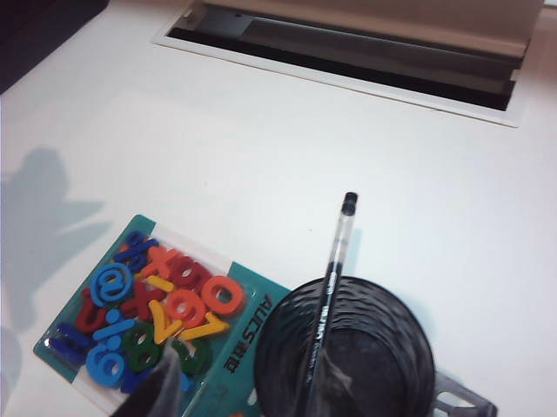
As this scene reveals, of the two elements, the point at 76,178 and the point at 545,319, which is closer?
the point at 545,319

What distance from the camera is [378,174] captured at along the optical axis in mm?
323

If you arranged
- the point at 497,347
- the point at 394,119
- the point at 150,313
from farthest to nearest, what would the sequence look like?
1. the point at 394,119
2. the point at 150,313
3. the point at 497,347

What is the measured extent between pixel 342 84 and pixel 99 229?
25.8 cm

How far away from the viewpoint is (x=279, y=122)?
369mm

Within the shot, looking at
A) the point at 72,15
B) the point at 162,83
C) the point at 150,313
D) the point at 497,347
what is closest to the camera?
the point at 497,347

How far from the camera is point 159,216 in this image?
34.1 centimetres

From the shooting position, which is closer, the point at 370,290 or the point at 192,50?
the point at 370,290

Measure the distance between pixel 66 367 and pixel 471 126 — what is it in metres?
0.364

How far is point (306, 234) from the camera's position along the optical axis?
308 millimetres

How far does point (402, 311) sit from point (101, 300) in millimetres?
228

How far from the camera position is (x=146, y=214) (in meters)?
0.345

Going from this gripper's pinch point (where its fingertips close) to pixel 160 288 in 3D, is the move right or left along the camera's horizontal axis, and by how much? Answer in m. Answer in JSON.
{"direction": "left", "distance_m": 0.082}

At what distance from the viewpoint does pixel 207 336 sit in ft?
0.897

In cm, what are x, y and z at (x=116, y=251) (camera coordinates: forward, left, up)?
(32.9, 13.9, -3.7)

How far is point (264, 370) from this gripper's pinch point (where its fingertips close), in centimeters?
8.8

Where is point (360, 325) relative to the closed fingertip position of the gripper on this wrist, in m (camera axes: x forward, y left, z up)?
(0.154, -0.058, -0.038)

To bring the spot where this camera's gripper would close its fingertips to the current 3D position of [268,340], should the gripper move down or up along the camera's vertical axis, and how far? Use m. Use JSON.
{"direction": "down", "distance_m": 0.025}

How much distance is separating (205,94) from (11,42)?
24.2cm

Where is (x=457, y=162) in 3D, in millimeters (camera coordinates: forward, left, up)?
(315, -138, 36)

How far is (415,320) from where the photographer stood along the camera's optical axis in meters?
0.172

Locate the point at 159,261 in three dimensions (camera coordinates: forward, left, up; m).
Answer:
(0.305, 0.095, -0.042)

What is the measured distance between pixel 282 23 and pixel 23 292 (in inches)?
14.42

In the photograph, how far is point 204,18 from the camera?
470 millimetres

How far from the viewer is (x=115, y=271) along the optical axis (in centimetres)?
30.8

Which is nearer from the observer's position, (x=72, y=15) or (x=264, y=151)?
(x=264, y=151)

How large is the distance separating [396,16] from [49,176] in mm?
381
